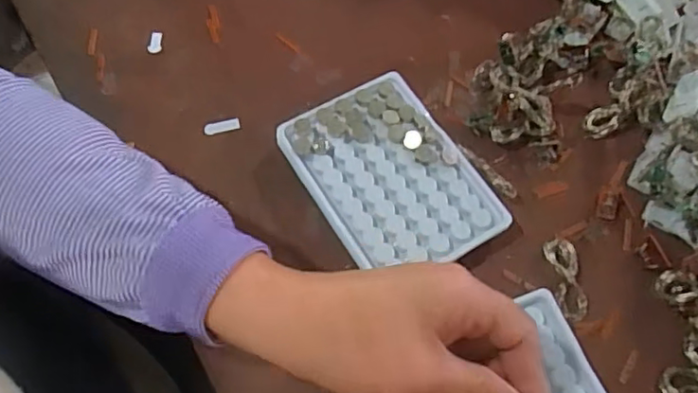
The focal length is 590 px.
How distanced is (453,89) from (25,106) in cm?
27.2

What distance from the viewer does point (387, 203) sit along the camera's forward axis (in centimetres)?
36.6

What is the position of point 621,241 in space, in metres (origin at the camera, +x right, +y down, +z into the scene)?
(0.172, 0.029, 0.377)

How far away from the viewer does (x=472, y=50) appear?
437 mm

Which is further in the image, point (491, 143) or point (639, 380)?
point (491, 143)

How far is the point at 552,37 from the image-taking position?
413mm

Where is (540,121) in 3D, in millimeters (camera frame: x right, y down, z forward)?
(130, -51, 404)

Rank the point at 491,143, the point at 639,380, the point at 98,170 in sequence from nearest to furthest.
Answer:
the point at 98,170, the point at 639,380, the point at 491,143

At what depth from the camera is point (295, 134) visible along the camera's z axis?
1.243 ft

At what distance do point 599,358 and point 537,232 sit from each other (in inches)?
3.18

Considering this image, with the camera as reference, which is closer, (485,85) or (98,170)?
(98,170)

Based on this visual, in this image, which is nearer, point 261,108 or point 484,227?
point 484,227

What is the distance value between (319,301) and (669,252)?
0.795 feet

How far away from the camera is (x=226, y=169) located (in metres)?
0.388

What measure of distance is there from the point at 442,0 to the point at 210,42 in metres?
0.181

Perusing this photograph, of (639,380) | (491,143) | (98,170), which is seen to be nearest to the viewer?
(98,170)

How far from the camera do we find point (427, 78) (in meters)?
0.422

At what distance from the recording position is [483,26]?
0.449m

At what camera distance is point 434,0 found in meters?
0.455

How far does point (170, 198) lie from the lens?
0.894 feet

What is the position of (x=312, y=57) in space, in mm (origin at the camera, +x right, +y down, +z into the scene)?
(-27, -101, 423)

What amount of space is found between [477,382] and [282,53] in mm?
265

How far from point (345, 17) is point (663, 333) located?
299 millimetres
